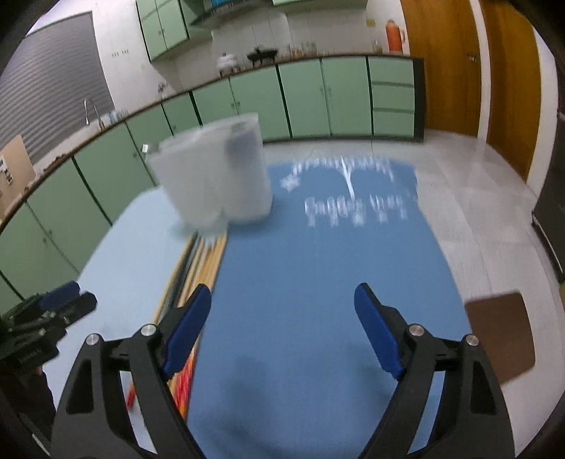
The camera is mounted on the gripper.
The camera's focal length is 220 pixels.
**Depth-wise, the blue mat @ (318,282) or the spot at (256,360): which comes first?**
That's the spot at (256,360).

**Can you tell how far the spot at (228,138) is from the camera? No need to be exact.**
Roughly 20 centimeters from the viewpoint.

**From the camera, how far is the spot at (286,234)? No need to be exact.**
Looks like 25 centimeters.

**From where this photo was taken, how far away is the spot at (230,411)? No need to be exact.**
Estimated at 12 centimeters.

**Depth check: is the spot at (135,112) in front of the spot at (222,327) from the camera's point of view? (yes/no)**
no

**Can you tell how far the spot at (290,308) is from the camera? No need to be exact.**
18 centimeters, roughly.

